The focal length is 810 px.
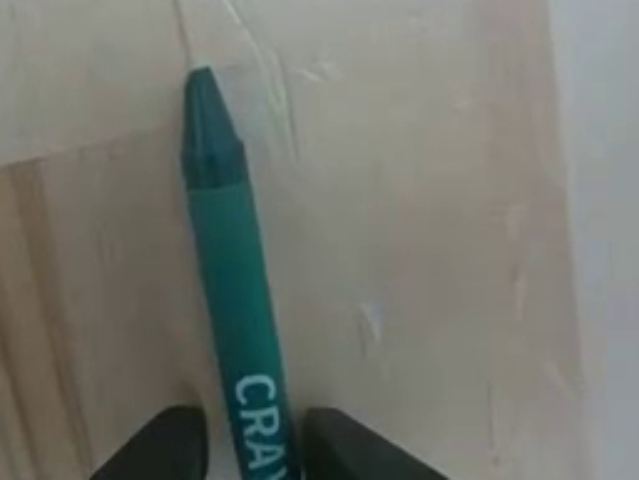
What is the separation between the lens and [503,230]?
10.9cm

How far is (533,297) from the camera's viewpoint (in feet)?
0.37

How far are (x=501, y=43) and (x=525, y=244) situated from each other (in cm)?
2.5

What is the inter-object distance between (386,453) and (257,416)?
2.0cm

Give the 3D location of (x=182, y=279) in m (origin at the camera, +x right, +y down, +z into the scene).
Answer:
(-0.018, 0.005, 0.102)

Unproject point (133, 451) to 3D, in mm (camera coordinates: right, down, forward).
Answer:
(-20, 23, 84)

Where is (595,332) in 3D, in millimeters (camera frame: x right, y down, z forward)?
(36, 13, 114)

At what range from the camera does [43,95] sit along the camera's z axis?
9.4 centimetres

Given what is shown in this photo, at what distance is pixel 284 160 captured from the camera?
0.333 feet

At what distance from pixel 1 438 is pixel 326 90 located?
0.06 m

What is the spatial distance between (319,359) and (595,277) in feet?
0.12

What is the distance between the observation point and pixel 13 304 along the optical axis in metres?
0.10

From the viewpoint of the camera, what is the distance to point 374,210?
4.14 inches

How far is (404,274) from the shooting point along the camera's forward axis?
10.8 centimetres

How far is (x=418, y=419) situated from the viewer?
112 millimetres

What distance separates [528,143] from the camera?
107 mm

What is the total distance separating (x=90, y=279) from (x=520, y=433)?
0.06 m

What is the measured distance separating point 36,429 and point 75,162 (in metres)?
0.04
